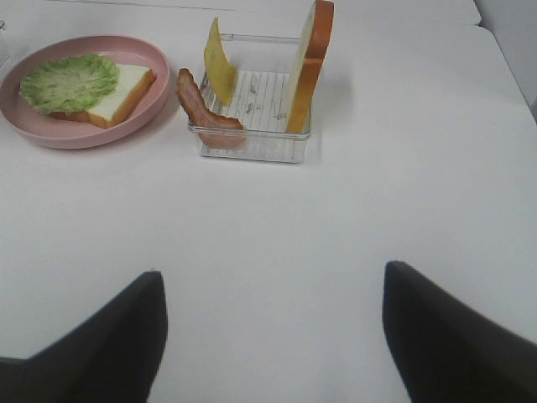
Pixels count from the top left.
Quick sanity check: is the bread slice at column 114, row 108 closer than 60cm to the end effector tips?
Yes

